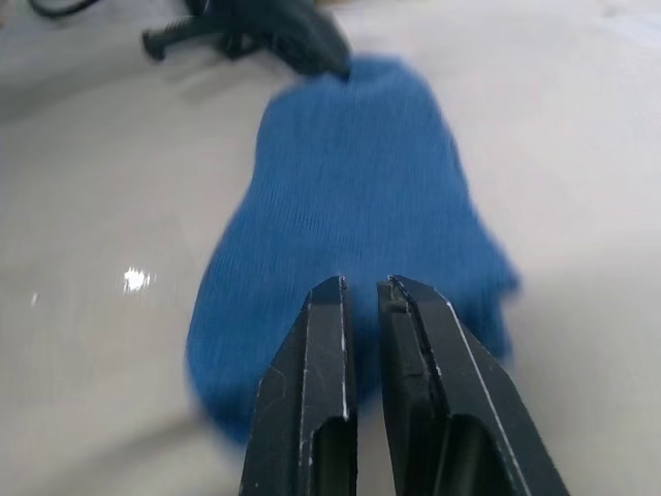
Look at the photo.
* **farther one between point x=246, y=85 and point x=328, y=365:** Point x=246, y=85
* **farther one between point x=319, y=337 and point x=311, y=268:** Point x=311, y=268
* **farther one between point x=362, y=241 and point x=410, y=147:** Point x=410, y=147
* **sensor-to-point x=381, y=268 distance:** 11.3 cm
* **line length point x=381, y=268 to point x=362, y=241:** 1.1 cm
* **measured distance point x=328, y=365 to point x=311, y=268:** 5.2 cm
